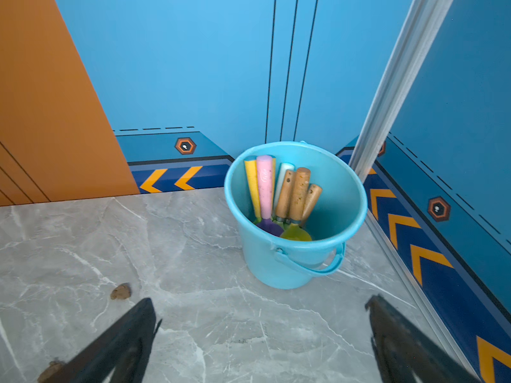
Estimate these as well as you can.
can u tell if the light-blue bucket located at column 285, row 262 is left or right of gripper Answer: right
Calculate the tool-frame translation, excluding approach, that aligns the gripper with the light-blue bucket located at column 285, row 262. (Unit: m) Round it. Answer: right by 0.03 meters and down by 0.10 meters
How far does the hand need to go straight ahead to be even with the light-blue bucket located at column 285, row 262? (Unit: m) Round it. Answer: 0.13 meters
